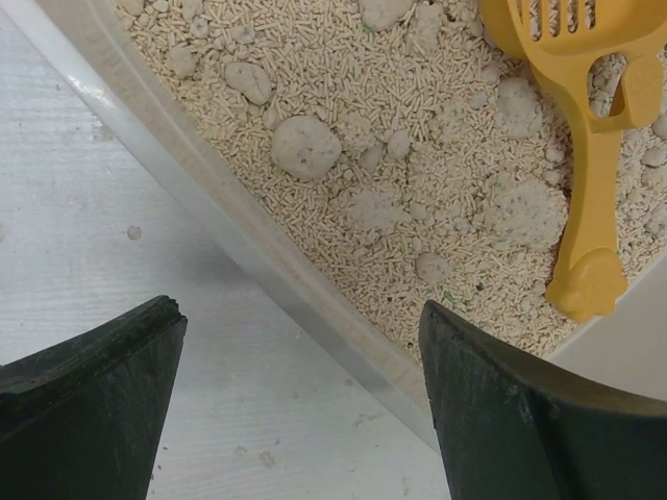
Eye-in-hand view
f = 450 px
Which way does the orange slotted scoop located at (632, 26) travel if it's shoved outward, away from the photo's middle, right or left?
Right
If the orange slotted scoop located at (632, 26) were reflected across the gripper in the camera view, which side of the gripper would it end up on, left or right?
Left
